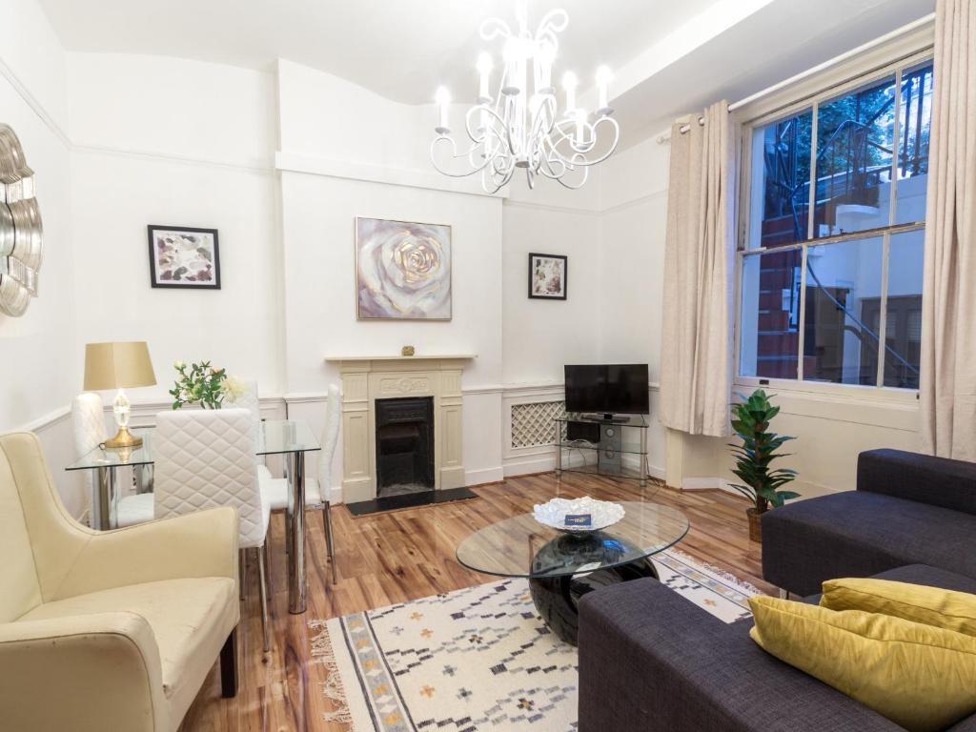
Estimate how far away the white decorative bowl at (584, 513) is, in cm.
229.1
